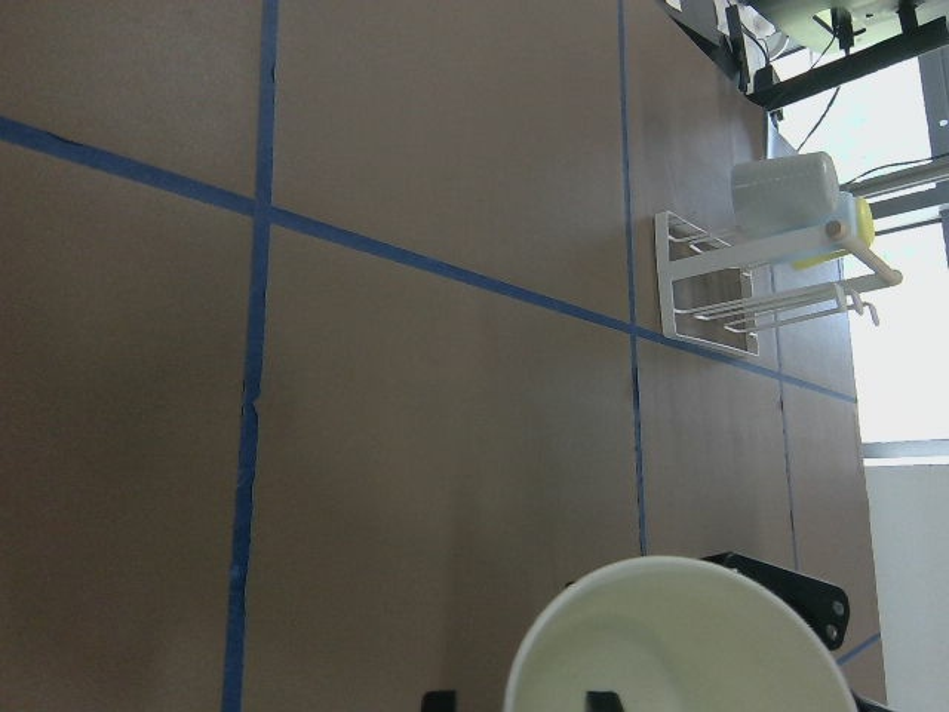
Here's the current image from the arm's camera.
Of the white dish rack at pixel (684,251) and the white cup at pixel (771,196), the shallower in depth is the white cup.
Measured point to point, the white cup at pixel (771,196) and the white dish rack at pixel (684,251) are 0.120 m apart.
